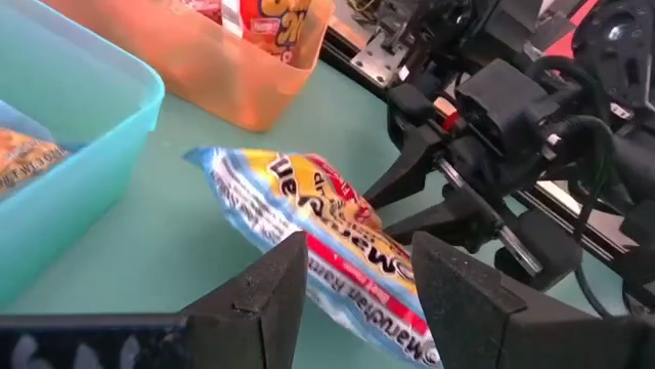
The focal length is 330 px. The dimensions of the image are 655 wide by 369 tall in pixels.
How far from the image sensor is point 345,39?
0.438 m

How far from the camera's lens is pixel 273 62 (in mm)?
211

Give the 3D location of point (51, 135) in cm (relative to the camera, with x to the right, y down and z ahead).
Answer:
(-12.5, -2.3, 14.8)

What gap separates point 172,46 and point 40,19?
0.282ft

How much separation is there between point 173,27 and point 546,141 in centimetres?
24.7

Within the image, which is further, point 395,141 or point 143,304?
point 395,141

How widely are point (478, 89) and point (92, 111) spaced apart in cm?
21.2

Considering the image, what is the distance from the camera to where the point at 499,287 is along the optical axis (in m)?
0.067

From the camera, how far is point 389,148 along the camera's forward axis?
33.9cm

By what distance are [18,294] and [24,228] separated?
4.7cm

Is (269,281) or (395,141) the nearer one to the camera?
(269,281)

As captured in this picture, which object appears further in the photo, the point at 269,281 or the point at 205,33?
the point at 205,33

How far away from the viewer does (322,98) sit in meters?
0.334

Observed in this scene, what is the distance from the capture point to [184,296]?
158 mm

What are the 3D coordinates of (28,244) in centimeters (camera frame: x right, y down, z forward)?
(-10.4, 2.0, 11.3)

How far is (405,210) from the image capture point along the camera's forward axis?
29.6cm

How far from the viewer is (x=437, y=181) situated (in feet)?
1.141
